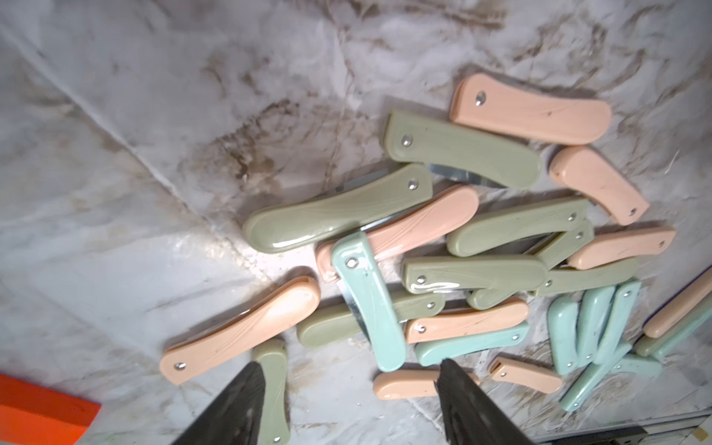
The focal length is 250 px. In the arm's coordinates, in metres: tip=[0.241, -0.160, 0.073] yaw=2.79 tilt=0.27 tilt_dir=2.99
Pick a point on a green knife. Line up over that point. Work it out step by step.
Green knife: at (283, 227)
Spot straight below the gripper: (325, 280)
Error right in the picture: about -0.020 m
Error up in the picture: about 0.037 m
Picture right, in the arm's axes = (cos(yaw), sin(yaw)) = (cos(2.79), sin(2.79)) = (-0.939, 0.344)
Picture up, in the arm's axes = (-sin(yaw), cos(yaw)) = (-0.344, -0.939)
Move = error right * picture right + error up * picture up = -0.020 * (-0.939, 0.344) + 0.037 * (-0.344, -0.939) = (0.006, -0.042) m
Target = tip + move = (0.241, -0.160) + (0.006, -0.042) = (0.247, -0.202) m
Distance to move = sqrt(0.006^2 + (-0.042)^2) = 0.042 m
Lined up before moving (within 0.02 m)? 0.042 >= 0.02, so no
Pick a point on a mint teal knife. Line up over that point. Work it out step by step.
Mint teal knife: at (364, 291)
Spot straight below the gripper: (325, 280)
Error right in the picture: about 0.019 m
Error up in the picture: about 0.002 m
Picture right, in the arm's axes = (cos(yaw), sin(yaw)) = (cos(2.79), sin(2.79)) = (-0.939, 0.344)
Picture up, in the arm's axes = (-sin(yaw), cos(yaw)) = (-0.344, -0.939)
Move = error right * picture right + error up * picture up = 0.019 * (-0.939, 0.344) + 0.002 * (-0.344, -0.939) = (-0.019, 0.005) m
Target = tip + move = (0.241, -0.160) + (-0.019, 0.005) = (0.222, -0.155) m
Distance to move = sqrt((-0.019)^2 + 0.005^2) = 0.01965 m
Lined up before moving (within 0.02 m)? 0.01965 < 0.02, so yes
